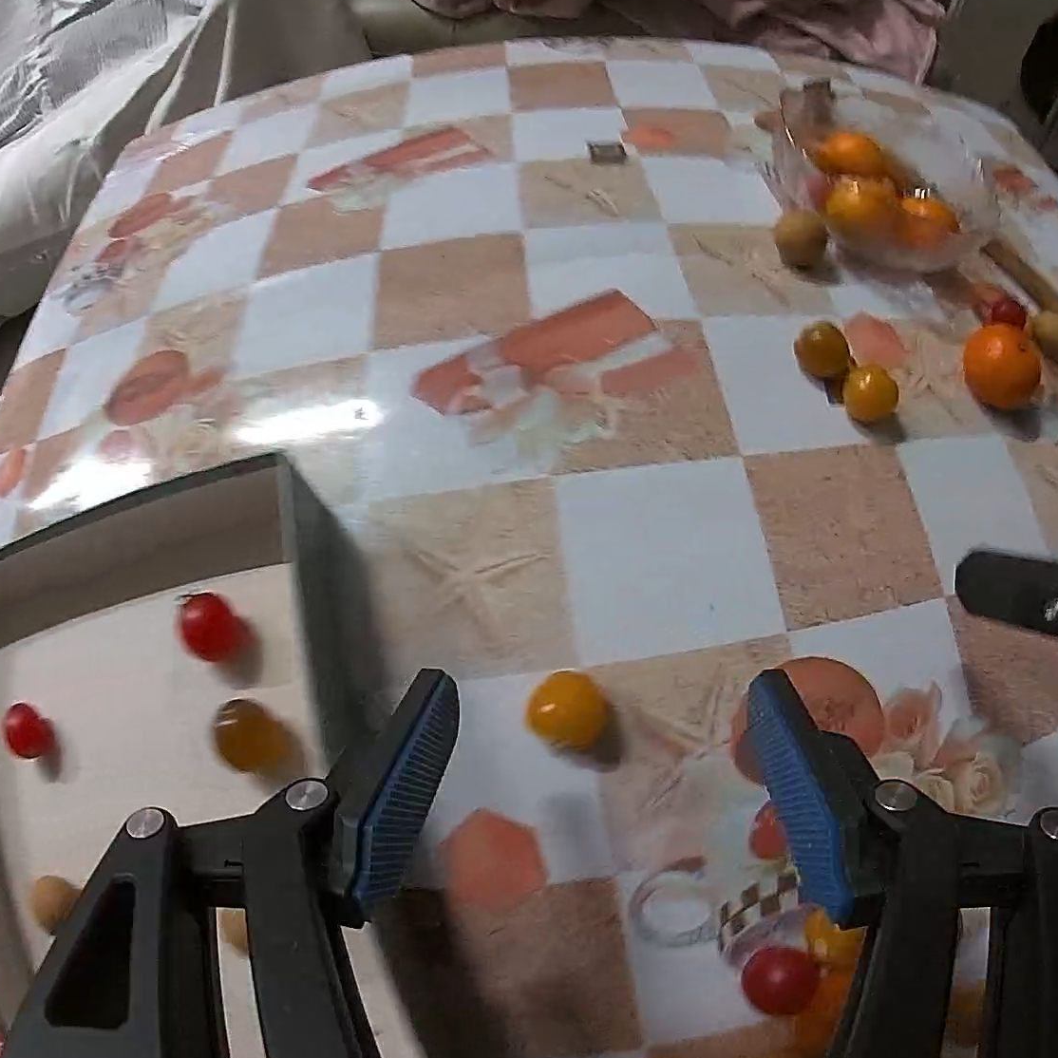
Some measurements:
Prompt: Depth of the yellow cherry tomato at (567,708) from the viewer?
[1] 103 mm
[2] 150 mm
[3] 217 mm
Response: 2

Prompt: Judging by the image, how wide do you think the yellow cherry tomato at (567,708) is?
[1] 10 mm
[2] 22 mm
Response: 2

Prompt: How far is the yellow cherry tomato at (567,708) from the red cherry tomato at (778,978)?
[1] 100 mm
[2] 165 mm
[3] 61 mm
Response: 1

